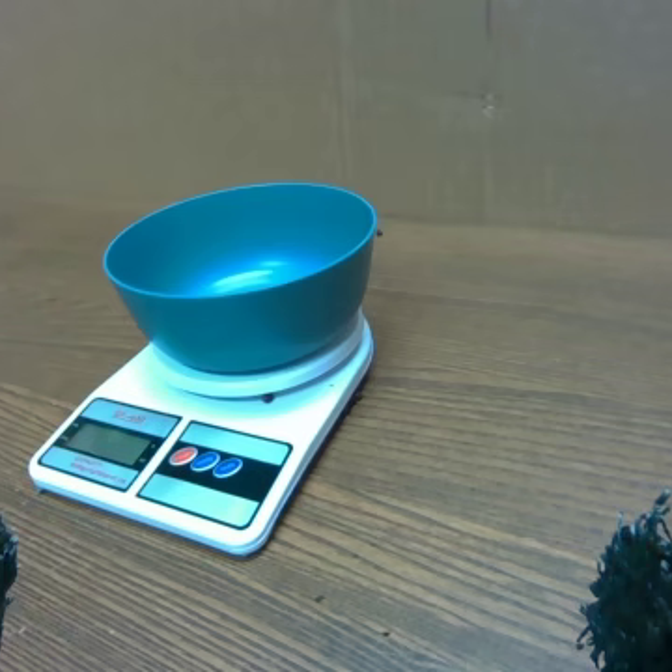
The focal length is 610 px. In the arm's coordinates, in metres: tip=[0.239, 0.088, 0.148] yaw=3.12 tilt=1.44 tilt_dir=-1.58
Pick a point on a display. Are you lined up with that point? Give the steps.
Display: at (103, 441)
Spot straight below the gripper: below the image
Gap right in the image ≈ -0.137 m
Gap up in the image ≈ 0.201 m
Image right, in the arm's axes = (cos(yaw), sin(yaw)) = (cos(3.12), sin(3.12)) = (-1.000, 0.022)
Image up, in the arm's axes = (-sin(yaw), cos(yaw)) = (-0.022, -1.000)
Move = gap right × image right + gap up × image up = -0.137 × (-1.000, 0.022) + 0.201 × (-0.022, -1.000) = (0.133, -0.204) m
Goal = tip + move = (0.239, 0.088) + (0.133, -0.204) = (0.372, -0.116) m
Distance to move = √(0.133² + (-0.204)²) = 0.244 m
Lined up (within 0.02 m)? 0.244 ≥ 0.02, so no
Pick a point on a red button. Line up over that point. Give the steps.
Red button: at (187, 454)
Spot straight below the gripper: below the image
Gap right in the image ≈ -0.084 m
Gap up in the image ≈ 0.183 m
Image right, in the arm's axes = (cos(yaw), sin(yaw)) = (cos(3.12), sin(3.12)) = (-1.000, 0.022)
Image up, in the arm's axes = (-sin(yaw), cos(yaw)) = (-0.022, -1.000)
Move = gap right × image right + gap up × image up = -0.084 × (-1.000, 0.022) + 0.183 × (-0.022, -1.000) = (0.080, -0.185) m
Goal = tip + move = (0.239, 0.088) + (0.080, -0.185) = (0.319, -0.097) m
Distance to move = √(0.080² + (-0.185)²) = 0.202 m
Lined up before moving (within 0.02 m)? 0.202 ≥ 0.02, so no
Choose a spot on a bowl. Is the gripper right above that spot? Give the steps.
Bowl: at (239, 267)
Spot straight below the gripper: below the image
Gap right in the image ≈ -0.069 m
Gap up in the image ≈ 0.348 m
Image right, in the arm's axes = (cos(yaw), sin(yaw)) = (cos(3.12), sin(3.12)) = (-1.000, 0.022)
Image up, in the arm's axes = (-sin(yaw), cos(yaw)) = (-0.022, -1.000)
Move = gap right × image right + gap up × image up = -0.069 × (-1.000, 0.022) + 0.348 × (-0.022, -1.000) = (0.061, -0.350) m
Goal = tip + move = (0.239, 0.088) + (0.061, -0.350) = (0.300, -0.262) m
Distance to move = √(0.061² + (-0.350)²) = 0.355 m
Lined up (within 0.02 m)? 0.355 ≥ 0.02, so no
